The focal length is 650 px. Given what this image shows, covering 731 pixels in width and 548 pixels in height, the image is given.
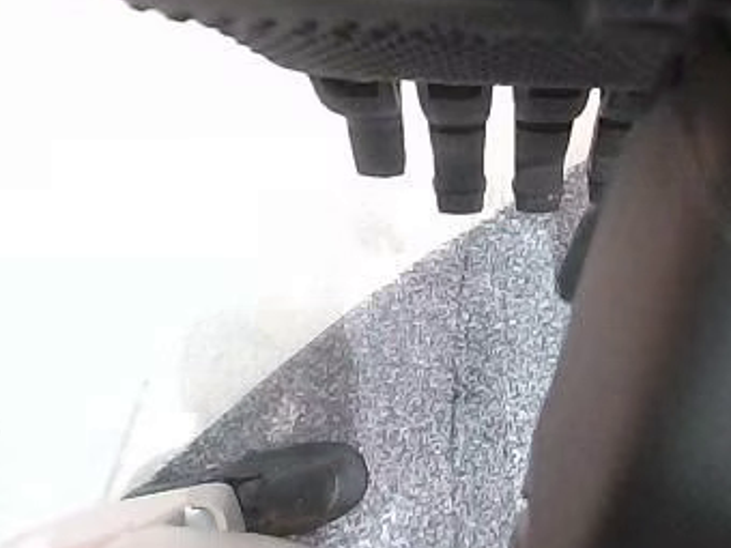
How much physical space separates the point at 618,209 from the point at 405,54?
0.102 ft

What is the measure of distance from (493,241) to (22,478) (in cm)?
44.8

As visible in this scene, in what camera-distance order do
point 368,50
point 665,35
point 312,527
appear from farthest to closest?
point 312,527 > point 368,50 > point 665,35

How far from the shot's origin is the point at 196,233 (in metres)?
0.666

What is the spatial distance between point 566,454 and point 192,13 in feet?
0.216

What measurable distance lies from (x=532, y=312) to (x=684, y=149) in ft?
1.886

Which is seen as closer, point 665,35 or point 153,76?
point 665,35

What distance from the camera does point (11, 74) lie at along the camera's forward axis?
68.7 centimetres

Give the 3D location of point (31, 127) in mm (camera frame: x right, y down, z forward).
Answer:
(-304, -138, 676)

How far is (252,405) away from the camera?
1.980ft

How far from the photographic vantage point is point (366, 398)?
2.015 feet

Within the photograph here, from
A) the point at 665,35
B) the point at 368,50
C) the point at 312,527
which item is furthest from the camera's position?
the point at 312,527

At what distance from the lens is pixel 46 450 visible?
2.013ft

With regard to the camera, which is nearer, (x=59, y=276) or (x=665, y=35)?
(x=665, y=35)

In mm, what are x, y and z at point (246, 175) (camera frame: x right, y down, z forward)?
(-115, -99, 681)

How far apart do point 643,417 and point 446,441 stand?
567mm

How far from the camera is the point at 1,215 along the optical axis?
2.145 feet

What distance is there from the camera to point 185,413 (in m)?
0.626

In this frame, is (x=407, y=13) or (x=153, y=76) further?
(x=153, y=76)

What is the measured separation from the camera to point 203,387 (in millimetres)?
635

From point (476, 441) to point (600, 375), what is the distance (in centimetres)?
55.7

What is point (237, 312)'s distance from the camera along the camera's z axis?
2.144 ft

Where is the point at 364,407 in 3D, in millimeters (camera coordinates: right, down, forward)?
(2, 123, 613)
